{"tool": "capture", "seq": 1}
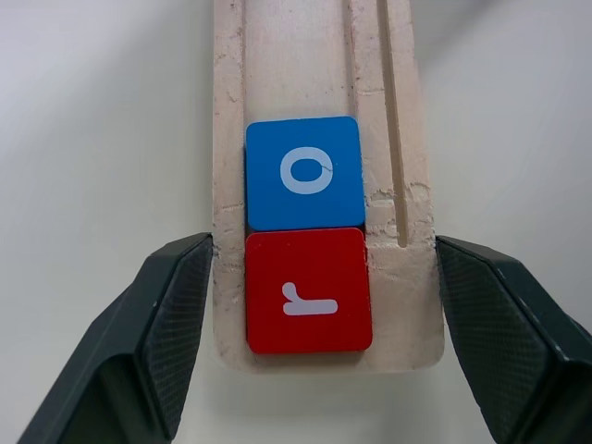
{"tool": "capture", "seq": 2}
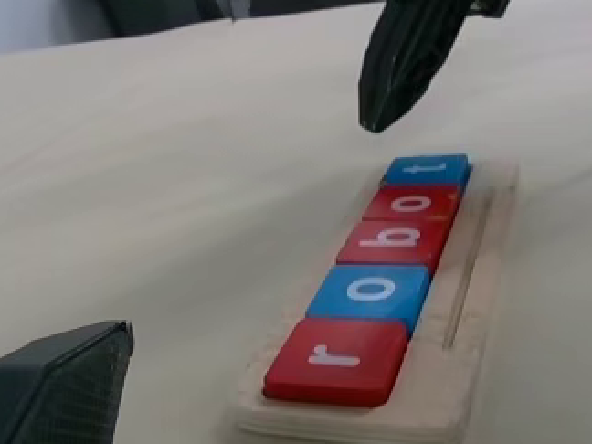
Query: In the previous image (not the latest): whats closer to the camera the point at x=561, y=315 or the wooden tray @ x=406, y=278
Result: the point at x=561, y=315
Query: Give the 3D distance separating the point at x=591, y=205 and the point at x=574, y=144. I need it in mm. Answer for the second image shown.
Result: 66mm
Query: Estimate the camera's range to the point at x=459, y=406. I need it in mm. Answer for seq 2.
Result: 178mm
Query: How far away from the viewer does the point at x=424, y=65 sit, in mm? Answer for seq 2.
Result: 312mm
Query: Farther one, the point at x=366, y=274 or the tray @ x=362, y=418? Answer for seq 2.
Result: the point at x=366, y=274
